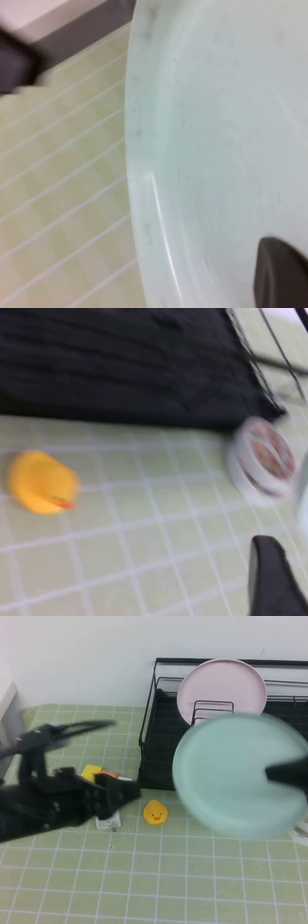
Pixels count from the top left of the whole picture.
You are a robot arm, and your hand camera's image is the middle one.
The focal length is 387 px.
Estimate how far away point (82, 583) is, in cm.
31.0
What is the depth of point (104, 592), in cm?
31.7
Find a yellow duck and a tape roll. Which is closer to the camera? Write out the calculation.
Yellow duck: pixel (42, 482), depth ≈ 29.8 cm
Tape roll: pixel (262, 457), depth ≈ 51.0 cm
Compare the depths: 29.8 < 51.0
Answer: yellow duck
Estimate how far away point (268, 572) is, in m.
0.088
